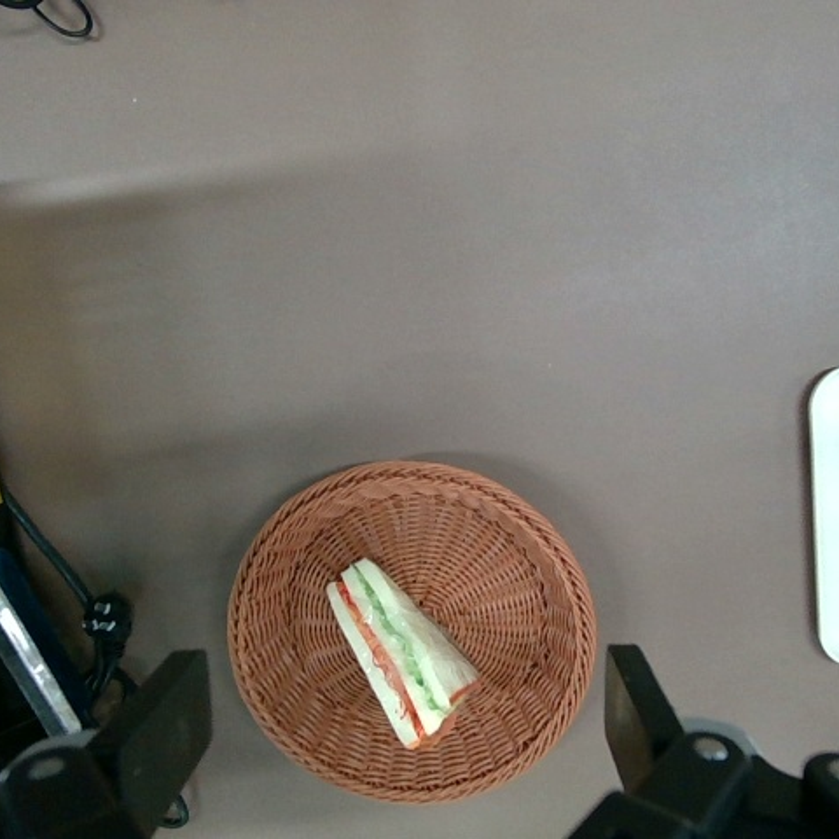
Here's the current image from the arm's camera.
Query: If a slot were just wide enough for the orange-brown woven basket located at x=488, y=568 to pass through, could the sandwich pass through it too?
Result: yes
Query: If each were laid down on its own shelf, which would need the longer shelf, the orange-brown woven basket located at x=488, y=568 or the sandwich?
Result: the orange-brown woven basket
